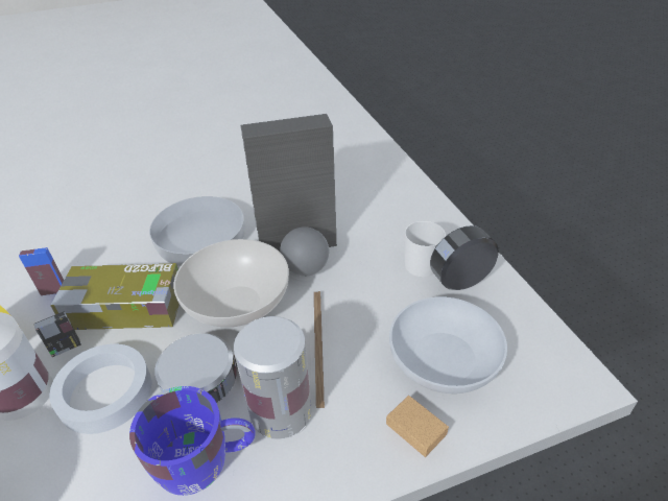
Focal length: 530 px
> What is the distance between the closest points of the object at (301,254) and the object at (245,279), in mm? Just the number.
5
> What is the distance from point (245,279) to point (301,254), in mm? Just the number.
91
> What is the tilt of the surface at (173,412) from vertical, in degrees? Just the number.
4
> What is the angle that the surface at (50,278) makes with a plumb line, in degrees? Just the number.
0
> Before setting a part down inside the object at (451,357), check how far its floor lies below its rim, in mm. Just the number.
32
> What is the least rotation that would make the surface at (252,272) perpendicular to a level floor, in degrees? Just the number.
54
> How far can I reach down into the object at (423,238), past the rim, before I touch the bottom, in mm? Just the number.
50
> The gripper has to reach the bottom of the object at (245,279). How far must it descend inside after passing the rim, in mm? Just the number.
48
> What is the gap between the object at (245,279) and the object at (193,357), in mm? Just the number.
11
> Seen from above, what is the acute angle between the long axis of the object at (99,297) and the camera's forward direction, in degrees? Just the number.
89
